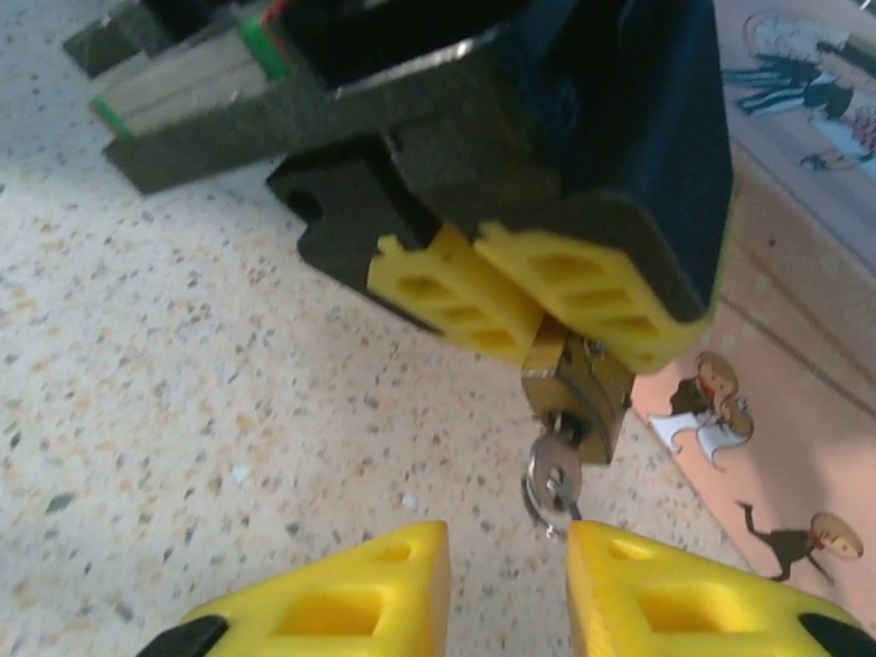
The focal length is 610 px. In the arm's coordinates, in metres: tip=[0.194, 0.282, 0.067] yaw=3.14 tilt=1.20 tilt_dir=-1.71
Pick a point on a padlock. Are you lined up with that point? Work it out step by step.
Padlock: at (572, 398)
Going straight down, the gripper lands at: (425, 647)
Gap right in the image ≈ 0.011 m
Gap up in the image ≈ 0.028 m
Image right, in the arm's axes = (cos(yaw), sin(yaw)) = (cos(3.14), sin(3.14)) = (-1.000, 0.002)
Image up, in the arm's axes = (-sin(yaw), cos(yaw)) = (-0.002, -1.000)
Move = gap right × image right + gap up × image up = 0.011 × (-1.000, 0.002) + 0.028 × (-0.002, -1.000) = (-0.011, -0.028) m
New position = tip + move = (0.194, 0.282) + (-0.011, -0.028) = (0.183, 0.254) m
Distance to move = √((-0.011)² + (-0.028)²) = 0.030 m
Lined up (within 0.02 m)? 0.030 ≥ 0.02, so no
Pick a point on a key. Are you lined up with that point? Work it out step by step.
Key: at (550, 490)
Going straight down, the gripper lands at: (425, 647)
Gap right in the image ≈ 0.013 m
Gap up in the image ≈ 0.018 m
Image right, in the arm's axes = (cos(yaw), sin(yaw)) = (cos(3.14), sin(3.14)) = (-1.000, 0.002)
Image up, in the arm's axes = (-sin(yaw), cos(yaw)) = (-0.002, -1.000)
Move = gap right × image right + gap up × image up = 0.013 × (-1.000, 0.002) + 0.018 × (-0.002, -1.000) = (-0.013, -0.018) m
New position = tip + move = (0.194, 0.282) + (-0.013, -0.018) = (0.181, 0.264) m
Distance to move = √((-0.013)² + (-0.018)²) = 0.022 m
Lined up (within 0.02 m)? 0.022 ≥ 0.02, so no
